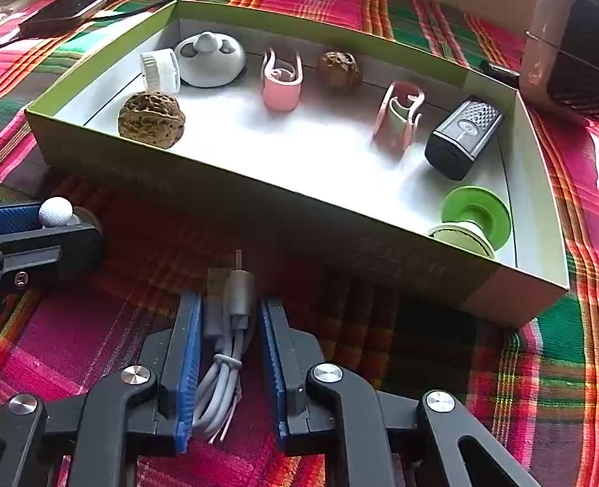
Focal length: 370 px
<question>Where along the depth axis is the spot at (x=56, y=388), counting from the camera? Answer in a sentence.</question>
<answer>The spot at (x=56, y=388) lies at roughly 10.1 centimetres from the camera.</answer>
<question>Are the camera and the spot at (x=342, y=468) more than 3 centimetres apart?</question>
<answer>Yes</answer>
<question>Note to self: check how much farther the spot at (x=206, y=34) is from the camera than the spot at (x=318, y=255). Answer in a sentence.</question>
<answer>Subtracting the depth of the spot at (x=318, y=255) from that of the spot at (x=206, y=34) gives 4.8 centimetres.</answer>
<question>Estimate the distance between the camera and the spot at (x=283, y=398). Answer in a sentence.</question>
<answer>From the viewpoint of this photo, the spot at (x=283, y=398) is 7.7 centimetres away.</answer>
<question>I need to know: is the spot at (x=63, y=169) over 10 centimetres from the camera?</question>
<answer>Yes</answer>
